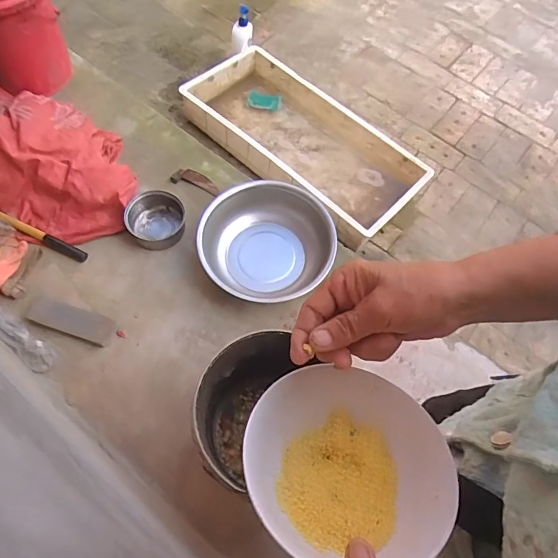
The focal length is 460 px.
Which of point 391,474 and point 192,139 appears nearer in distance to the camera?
point 391,474

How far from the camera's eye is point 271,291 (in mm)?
1320

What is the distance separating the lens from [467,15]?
229.5 cm

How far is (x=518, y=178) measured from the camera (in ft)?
5.546

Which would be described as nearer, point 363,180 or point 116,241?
point 116,241

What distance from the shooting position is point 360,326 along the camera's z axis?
315 mm

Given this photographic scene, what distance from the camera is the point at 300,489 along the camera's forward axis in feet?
1.139

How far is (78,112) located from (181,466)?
3.930 ft

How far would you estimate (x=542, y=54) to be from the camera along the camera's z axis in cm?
209.5

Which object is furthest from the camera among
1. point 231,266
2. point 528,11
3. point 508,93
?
point 528,11

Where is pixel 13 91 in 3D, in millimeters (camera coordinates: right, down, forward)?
(-873, -617, 1507)

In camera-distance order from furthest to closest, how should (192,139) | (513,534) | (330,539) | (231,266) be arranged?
(192,139), (231,266), (330,539), (513,534)

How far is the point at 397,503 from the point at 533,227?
149.9 cm

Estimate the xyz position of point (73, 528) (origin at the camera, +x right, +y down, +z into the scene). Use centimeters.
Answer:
(-19.8, 24.0, 44.0)

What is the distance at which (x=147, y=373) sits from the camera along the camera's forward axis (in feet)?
3.891

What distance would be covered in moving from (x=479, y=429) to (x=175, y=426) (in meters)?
0.884

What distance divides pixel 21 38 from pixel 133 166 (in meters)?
0.506

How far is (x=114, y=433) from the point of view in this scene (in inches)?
42.92

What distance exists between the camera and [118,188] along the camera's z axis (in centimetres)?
133.9

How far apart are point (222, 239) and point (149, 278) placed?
0.761 feet

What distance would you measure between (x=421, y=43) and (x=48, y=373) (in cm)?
208.3

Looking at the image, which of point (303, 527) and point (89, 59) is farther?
point (89, 59)

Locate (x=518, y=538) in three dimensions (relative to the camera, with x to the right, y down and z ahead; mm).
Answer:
(131, 142, 250)
